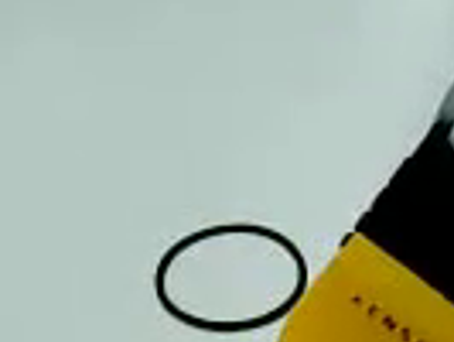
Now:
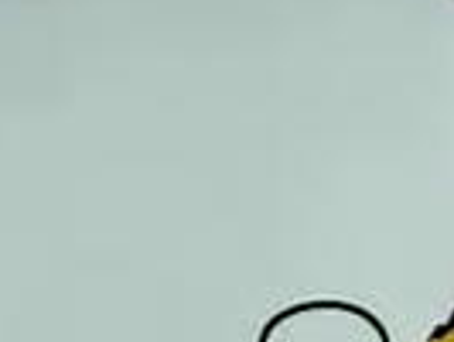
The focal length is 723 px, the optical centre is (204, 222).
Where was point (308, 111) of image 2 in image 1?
[213, 33]
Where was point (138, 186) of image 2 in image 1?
[29, 122]
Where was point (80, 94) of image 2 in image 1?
out of view
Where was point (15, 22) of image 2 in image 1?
out of view
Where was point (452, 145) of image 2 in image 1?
[368, 58]
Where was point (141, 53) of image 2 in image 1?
out of view
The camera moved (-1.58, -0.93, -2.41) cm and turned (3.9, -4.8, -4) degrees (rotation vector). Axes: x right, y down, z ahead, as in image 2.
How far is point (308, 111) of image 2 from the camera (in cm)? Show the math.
Same point in image 1: (213, 33)
Lens distortion: too large to triangulate
Estimated depth ~ 38.4 cm
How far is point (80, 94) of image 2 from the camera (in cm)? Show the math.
Same point in image 1: out of view, so can't triangulate
Estimated depth ~ 42.8 cm
